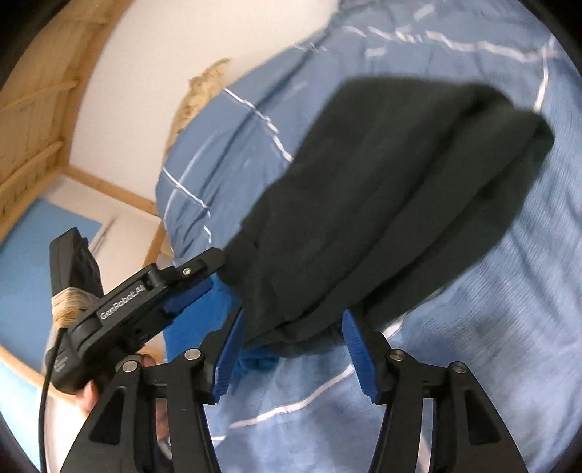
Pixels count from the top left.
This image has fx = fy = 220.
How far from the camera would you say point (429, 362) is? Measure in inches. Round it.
4
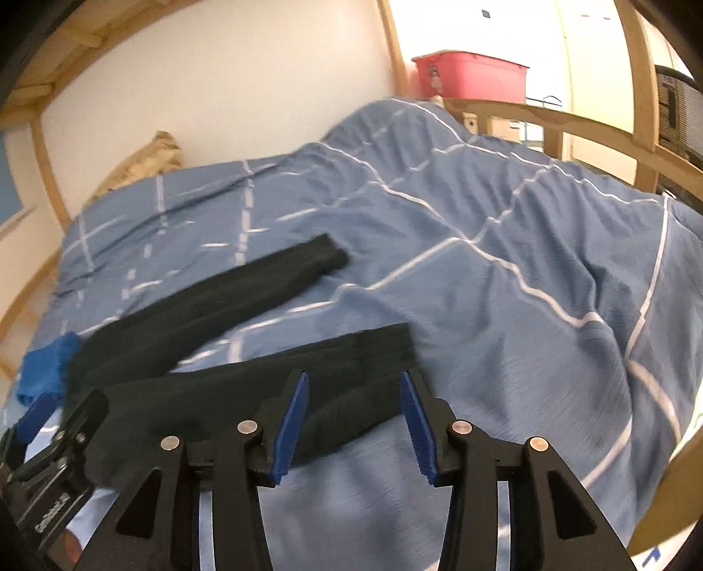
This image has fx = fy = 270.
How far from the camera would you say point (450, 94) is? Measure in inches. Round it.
33
